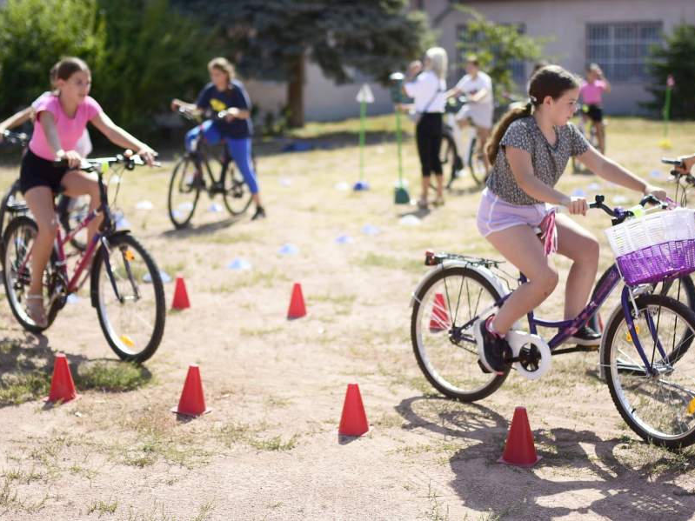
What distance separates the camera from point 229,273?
9304 millimetres

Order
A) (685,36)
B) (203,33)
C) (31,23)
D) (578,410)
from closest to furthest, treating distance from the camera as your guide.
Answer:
(578,410)
(31,23)
(203,33)
(685,36)

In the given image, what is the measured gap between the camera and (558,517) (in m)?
4.14

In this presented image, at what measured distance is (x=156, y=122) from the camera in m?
21.6

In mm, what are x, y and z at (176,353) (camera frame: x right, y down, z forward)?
(-1186, 644, 6791)

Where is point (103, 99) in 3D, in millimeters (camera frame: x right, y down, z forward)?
(-4888, -3218, 19598)

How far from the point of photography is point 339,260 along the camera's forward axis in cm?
985

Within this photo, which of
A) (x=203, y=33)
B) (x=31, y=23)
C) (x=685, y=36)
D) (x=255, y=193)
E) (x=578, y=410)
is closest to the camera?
(x=578, y=410)

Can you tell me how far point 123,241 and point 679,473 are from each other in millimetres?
3637

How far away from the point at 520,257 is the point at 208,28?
19.6 metres

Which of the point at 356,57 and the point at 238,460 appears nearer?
the point at 238,460

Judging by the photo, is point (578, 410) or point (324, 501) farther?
point (578, 410)

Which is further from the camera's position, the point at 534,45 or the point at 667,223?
the point at 534,45

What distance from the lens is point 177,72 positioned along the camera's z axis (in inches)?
812

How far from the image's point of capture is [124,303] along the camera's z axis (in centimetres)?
643

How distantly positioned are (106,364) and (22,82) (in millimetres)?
14419

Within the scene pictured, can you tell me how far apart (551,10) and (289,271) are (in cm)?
2395

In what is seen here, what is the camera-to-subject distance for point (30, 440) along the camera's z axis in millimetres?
5147

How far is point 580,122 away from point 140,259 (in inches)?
544

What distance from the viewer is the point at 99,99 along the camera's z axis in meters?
19.5

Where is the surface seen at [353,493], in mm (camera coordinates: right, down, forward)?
(27, 1052, 4438)

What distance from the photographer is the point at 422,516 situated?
4.19m

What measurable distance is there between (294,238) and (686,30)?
21.0 m
